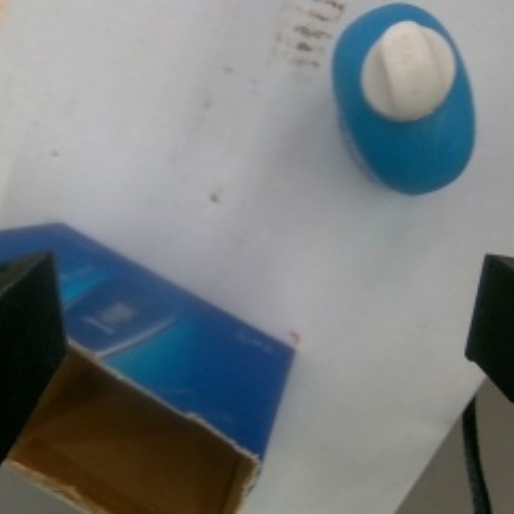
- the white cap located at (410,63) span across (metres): 0.03
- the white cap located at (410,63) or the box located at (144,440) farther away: box
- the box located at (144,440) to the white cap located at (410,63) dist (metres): 0.31
